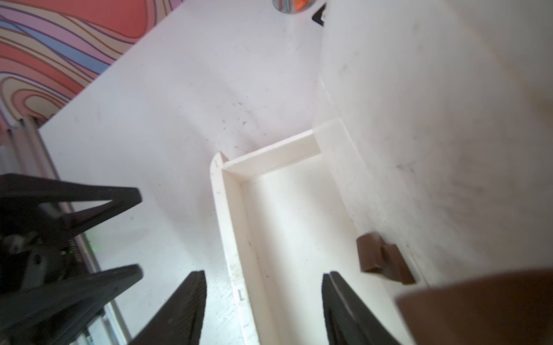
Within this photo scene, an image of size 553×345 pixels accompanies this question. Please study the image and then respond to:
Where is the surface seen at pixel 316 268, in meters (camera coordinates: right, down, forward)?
(0.049, 0.111, 0.246)

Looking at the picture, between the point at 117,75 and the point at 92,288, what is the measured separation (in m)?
0.412

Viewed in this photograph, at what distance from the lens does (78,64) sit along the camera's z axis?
38.0cm

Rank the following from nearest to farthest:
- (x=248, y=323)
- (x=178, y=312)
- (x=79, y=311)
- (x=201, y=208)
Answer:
(x=178, y=312), (x=79, y=311), (x=248, y=323), (x=201, y=208)

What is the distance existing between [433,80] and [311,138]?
171 millimetres

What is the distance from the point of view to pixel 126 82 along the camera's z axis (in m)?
0.372

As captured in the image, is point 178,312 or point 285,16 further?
point 285,16

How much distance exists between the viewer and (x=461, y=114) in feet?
0.198

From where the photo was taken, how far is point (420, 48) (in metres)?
0.065

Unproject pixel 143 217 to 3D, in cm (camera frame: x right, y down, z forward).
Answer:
(-20.6, 6.4, 29.2)

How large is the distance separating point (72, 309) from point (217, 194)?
5.08 inches

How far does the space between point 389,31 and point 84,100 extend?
0.534 meters

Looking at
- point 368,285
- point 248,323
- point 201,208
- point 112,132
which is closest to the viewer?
point 248,323

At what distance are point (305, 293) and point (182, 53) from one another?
17.21 inches

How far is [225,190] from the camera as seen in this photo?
0.210m

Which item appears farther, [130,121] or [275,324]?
[130,121]

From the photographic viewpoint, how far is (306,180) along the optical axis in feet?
0.907

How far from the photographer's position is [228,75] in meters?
0.343

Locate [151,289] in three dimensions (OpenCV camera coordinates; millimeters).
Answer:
(-173, 152, 262)

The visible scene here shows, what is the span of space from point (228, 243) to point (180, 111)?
25.0cm

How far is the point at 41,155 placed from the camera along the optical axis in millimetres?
343

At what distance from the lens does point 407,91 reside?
7.5cm

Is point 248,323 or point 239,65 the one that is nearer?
point 248,323
